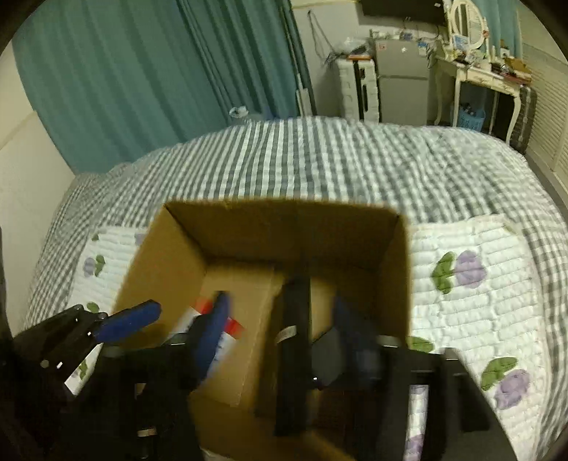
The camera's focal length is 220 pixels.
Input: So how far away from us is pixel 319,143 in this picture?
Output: about 35.6 centimeters
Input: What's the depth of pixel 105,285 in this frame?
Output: about 30.7 centimeters
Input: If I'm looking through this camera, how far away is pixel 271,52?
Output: about 154.6 centimeters
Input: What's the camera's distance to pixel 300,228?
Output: about 19.3 centimeters
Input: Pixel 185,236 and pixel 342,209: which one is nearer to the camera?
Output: pixel 342,209
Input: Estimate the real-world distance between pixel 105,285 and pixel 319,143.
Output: about 46.1 centimeters
